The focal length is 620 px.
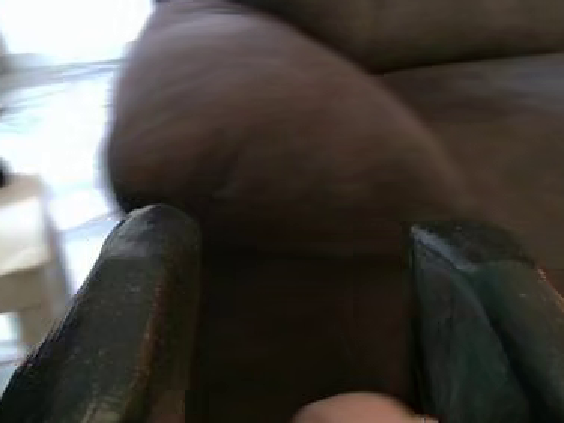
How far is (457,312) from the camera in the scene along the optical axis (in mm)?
79

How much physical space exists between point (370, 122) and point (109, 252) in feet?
1.209

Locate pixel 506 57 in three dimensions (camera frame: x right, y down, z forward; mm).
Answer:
(331, -229, 906)

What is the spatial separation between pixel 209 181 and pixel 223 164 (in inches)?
0.54

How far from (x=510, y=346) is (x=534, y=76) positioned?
0.823 m

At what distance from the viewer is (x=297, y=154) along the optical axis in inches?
15.70

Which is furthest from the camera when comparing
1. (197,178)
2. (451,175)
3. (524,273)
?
(451,175)

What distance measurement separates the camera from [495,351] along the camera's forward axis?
2.67 inches

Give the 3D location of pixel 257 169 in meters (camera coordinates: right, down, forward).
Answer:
(-0.017, -0.028, 0.394)

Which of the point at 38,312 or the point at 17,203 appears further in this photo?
the point at 17,203

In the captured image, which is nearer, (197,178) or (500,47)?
(197,178)

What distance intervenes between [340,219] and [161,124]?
136 millimetres

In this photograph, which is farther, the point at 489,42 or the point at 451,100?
the point at 489,42

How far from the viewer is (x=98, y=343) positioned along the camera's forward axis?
61 millimetres

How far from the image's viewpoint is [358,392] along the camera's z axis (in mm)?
529

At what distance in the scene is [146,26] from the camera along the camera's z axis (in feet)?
2.544

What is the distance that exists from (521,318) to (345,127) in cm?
35.8

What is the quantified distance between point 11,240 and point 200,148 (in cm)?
44.0

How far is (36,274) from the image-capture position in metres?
0.671

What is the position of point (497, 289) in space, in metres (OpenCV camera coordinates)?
(0.025, 0.009, 0.071)

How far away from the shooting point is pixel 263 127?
0.399m

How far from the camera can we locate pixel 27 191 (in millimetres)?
840

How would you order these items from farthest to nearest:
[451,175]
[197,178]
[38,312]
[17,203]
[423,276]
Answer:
[17,203] → [38,312] → [451,175] → [197,178] → [423,276]
